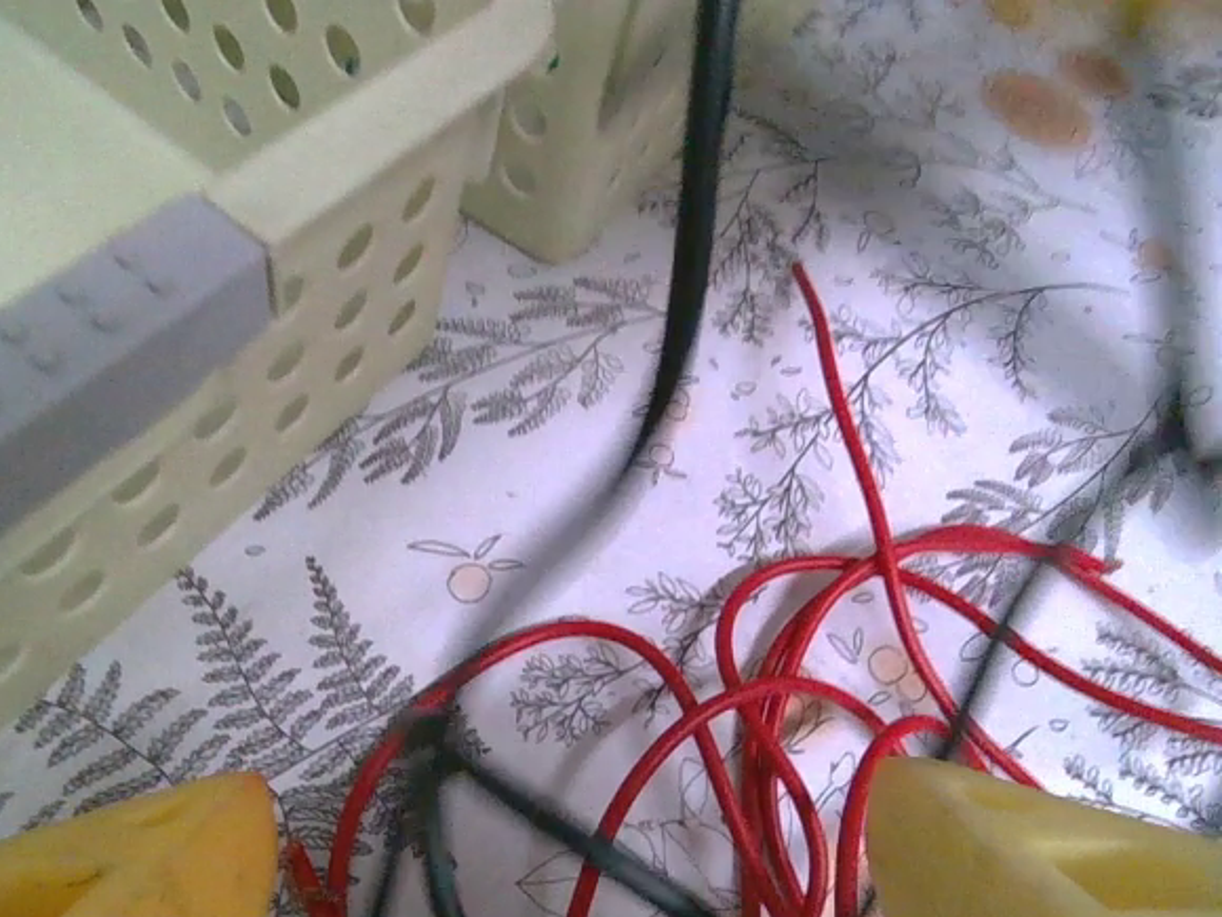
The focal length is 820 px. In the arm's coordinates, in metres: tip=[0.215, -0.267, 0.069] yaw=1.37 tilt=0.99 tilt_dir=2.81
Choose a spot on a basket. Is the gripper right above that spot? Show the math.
Basket: pixel (171, 216)
Going straight down, the gripper lands at: (507, 862)
Error right in the image ≈ -0.047 m
Error up in the image ≈ 0.050 m
Image right, in the arm's axes = (cos(yaw), sin(yaw)) = (cos(1.37), sin(1.37)) = (0.199, 0.980)
Image up, in the arm's axes = (-sin(yaw), cos(yaw)) = (-0.980, 0.199)
Move = error right * image right + error up * image up = -0.047 * (0.199, 0.980) + 0.050 * (-0.980, 0.199) = (-0.058, -0.036) m
New position = tip + move = (0.215, -0.267) + (-0.058, -0.036) = (0.157, -0.303) m
Length of the move = sqrt((-0.058)^2 + (-0.036)^2) = 0.068 m
Lined up (within 0.02 m)? 0.068 >= 0.02, so no
